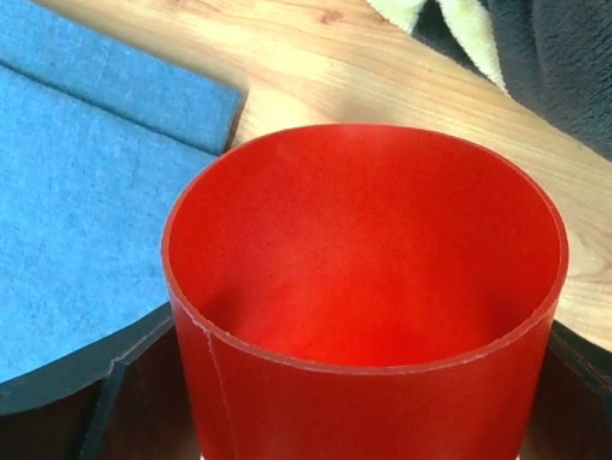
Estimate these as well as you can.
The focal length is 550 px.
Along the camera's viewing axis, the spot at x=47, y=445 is 7.0cm out.
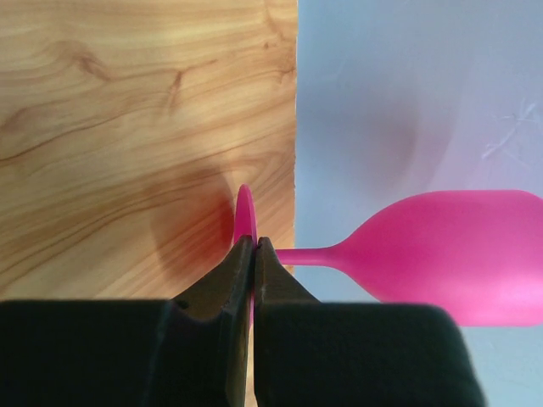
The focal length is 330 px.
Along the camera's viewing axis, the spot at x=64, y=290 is 12.6cm out.
